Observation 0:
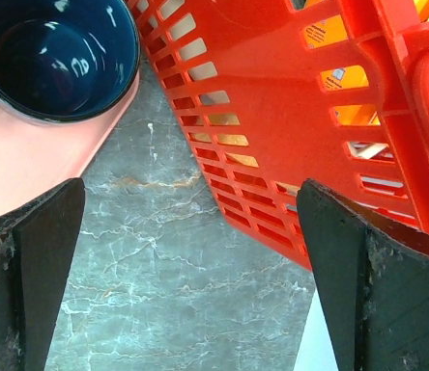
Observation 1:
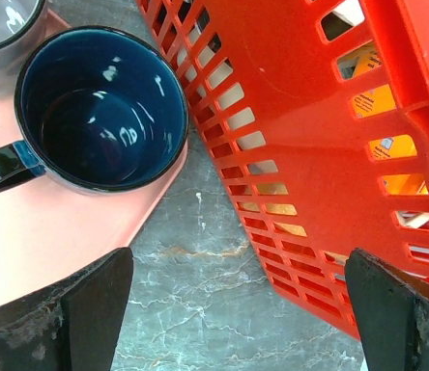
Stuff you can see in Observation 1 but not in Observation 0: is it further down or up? up
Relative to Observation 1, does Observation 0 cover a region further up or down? down
